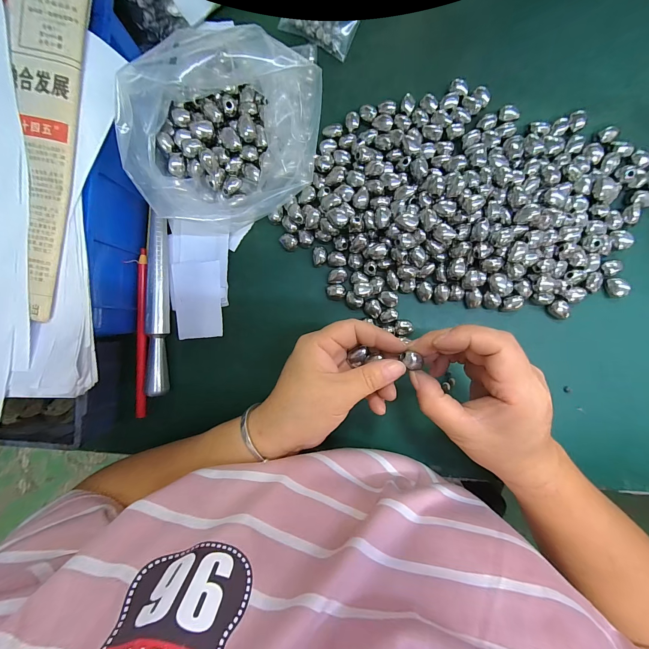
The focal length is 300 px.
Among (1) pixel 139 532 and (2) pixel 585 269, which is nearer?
(1) pixel 139 532

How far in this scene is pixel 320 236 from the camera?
0.297 meters

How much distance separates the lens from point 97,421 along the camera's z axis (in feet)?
0.912

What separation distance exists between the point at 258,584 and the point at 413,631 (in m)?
0.077

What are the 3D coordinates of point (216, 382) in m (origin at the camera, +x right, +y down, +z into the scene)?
(-0.113, 0.061, 0.316)

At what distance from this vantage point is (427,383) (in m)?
0.213

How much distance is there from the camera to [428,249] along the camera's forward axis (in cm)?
27.6

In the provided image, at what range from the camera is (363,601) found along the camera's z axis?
0.527 feet

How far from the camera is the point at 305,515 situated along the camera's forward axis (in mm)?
182

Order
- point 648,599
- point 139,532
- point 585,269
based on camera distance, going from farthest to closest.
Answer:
1. point 585,269
2. point 648,599
3. point 139,532

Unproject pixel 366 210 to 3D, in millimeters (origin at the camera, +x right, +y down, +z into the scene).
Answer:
(39, -107, 281)

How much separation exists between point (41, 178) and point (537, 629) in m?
0.408

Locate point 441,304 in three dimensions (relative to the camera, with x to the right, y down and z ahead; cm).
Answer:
(11.4, -2.0, 29.3)

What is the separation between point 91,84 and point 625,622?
512 mm

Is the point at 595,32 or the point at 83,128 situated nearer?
the point at 83,128

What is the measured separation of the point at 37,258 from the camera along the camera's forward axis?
0.701 ft

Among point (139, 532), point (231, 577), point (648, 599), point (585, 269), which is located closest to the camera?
point (231, 577)

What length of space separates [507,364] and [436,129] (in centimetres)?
24.1

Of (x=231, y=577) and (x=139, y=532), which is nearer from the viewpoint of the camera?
(x=231, y=577)

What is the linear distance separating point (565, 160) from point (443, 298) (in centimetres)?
17.2

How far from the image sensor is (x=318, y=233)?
297 millimetres

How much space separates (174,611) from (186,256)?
271mm

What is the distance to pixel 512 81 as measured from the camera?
0.295 m
